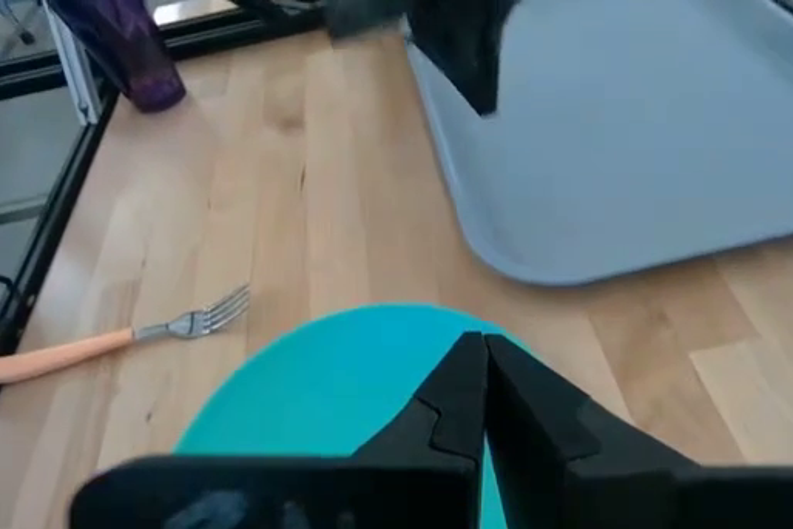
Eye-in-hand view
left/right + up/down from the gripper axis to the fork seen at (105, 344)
250mm to the left / 118mm down.
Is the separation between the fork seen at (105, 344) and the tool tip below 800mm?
Yes.
